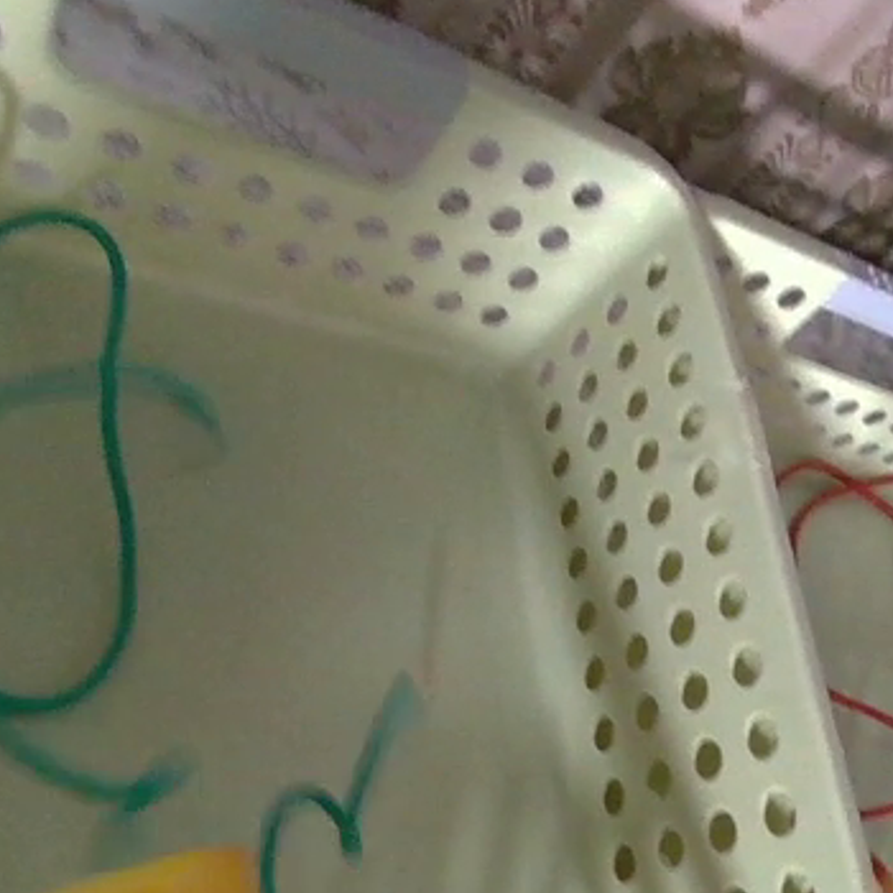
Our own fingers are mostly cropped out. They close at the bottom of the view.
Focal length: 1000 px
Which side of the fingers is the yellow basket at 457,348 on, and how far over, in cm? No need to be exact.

The side offset from the fingertips to the yellow basket at 457,348 works out to 3 cm to the left.

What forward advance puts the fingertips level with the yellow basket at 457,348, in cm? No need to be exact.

In the pointing direction, the distance still to close between the jaws and the yellow basket at 457,348 is 21 cm.

